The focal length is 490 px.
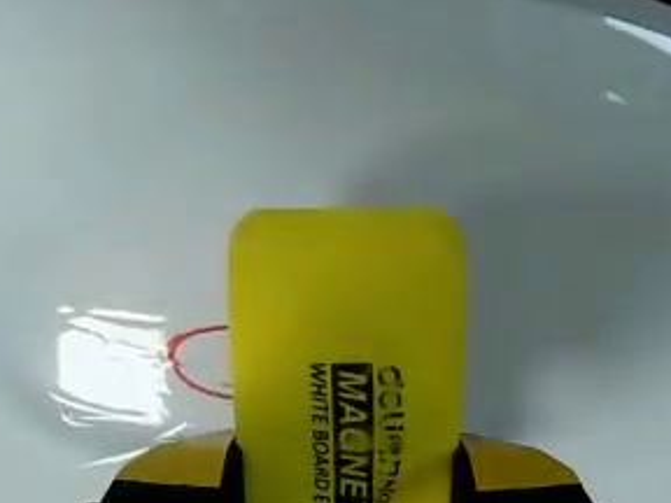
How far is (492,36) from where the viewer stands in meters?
0.159

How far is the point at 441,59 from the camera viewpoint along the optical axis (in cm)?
16.0

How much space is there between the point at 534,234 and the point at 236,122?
4.34 inches

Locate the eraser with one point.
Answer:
(348, 413)

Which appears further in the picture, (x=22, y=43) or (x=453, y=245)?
(x=22, y=43)

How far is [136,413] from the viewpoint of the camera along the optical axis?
168 mm

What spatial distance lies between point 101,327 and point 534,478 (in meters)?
0.153

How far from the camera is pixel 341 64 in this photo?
0.529 feet

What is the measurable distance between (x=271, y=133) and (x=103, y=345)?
0.100 m

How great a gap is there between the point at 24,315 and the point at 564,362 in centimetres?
20.8

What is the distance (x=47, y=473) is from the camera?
17.0cm

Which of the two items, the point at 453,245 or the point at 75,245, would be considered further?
the point at 75,245

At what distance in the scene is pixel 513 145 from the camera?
6.30 inches

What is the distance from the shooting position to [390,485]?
89mm

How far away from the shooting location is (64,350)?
0.551 feet

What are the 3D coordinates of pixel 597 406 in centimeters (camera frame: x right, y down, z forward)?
(9.9, 6.0, 16.2)

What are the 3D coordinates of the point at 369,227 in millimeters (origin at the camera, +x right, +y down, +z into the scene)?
(6, -5, 92)
